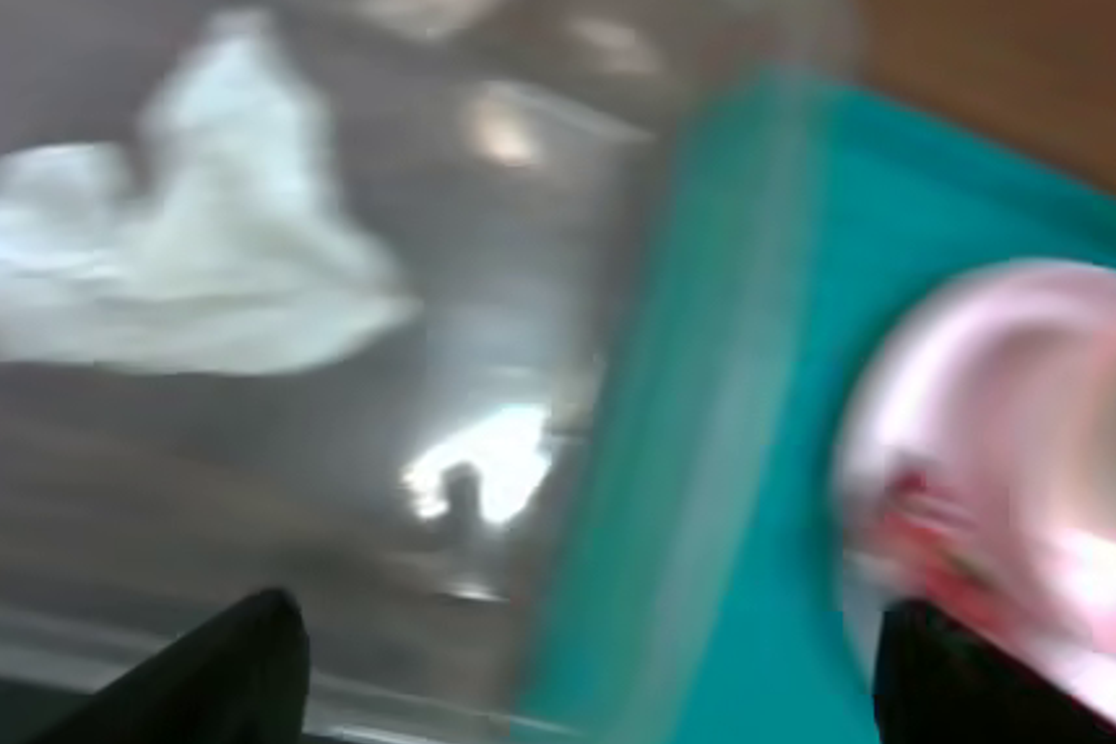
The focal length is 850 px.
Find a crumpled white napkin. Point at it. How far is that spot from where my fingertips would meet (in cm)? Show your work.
Where the fingertips would meet: pixel (587, 632), depth ≈ 9.5 cm
Crumpled white napkin: pixel (154, 264), depth ≈ 20.7 cm
Ahead = object depth - fingertip depth = 20.7 - 9.5 = 11.2 cm
Right of the fingertips ≈ -10.8 cm
Down from the fingertips ≈ -5.1 cm
Straight-line distance = √(ahead² + right² + down²) = √(11.2² + (-10.8)² + (-5.1)²) = 16.4 cm
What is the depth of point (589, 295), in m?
0.27
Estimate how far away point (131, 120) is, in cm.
24.3
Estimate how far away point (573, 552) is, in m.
0.25
